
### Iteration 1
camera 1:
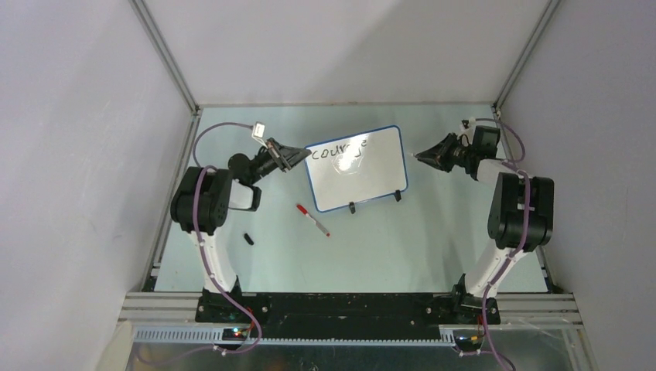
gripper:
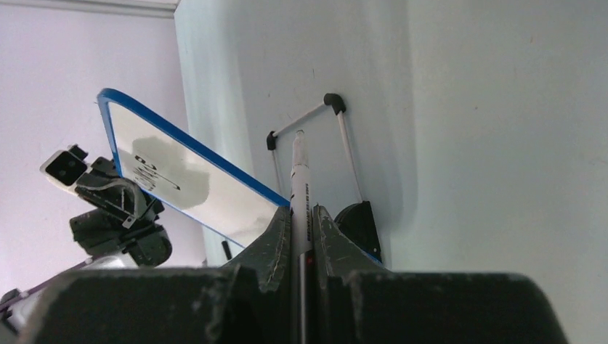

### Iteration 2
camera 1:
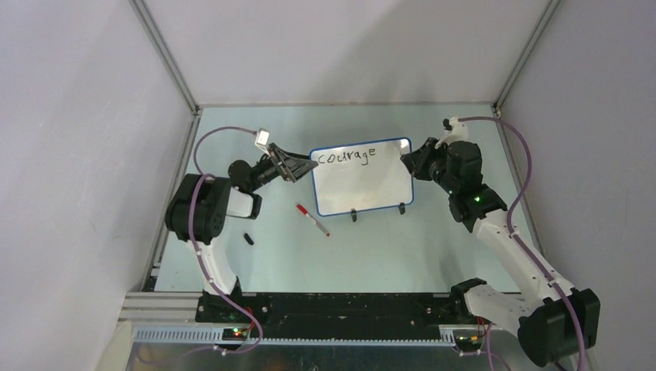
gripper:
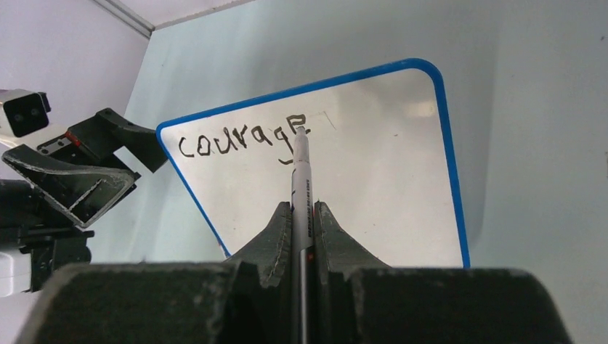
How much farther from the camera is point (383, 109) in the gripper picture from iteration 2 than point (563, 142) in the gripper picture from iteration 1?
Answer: 9.1cm
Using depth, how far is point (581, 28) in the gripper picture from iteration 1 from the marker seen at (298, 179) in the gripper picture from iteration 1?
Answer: 13.5cm
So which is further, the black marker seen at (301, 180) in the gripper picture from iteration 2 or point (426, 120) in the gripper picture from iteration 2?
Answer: point (426, 120) in the gripper picture from iteration 2
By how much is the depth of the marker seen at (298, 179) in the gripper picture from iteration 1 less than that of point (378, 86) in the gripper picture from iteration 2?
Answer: 7.5cm
